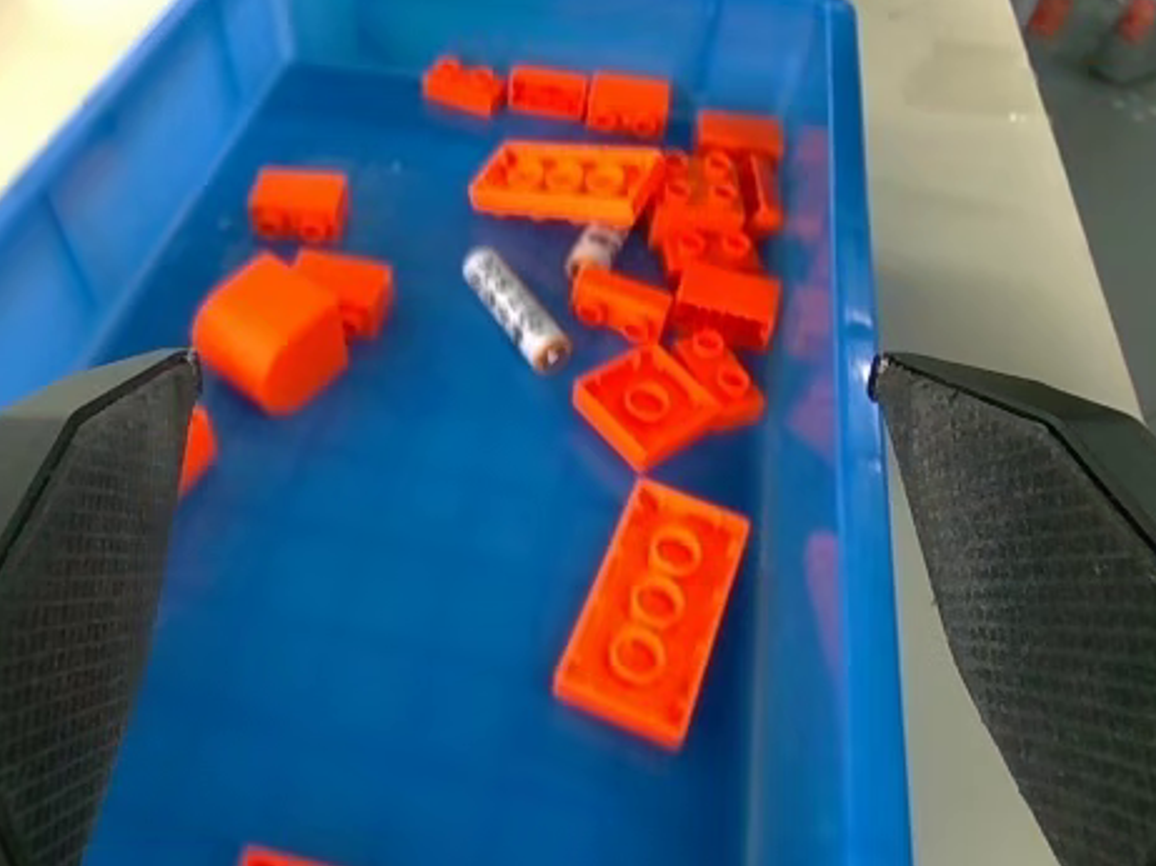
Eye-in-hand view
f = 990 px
the orange brick seen at x=634, y=662 real width:
1.1 in.
the blue bin camera distance:
9.8 in.
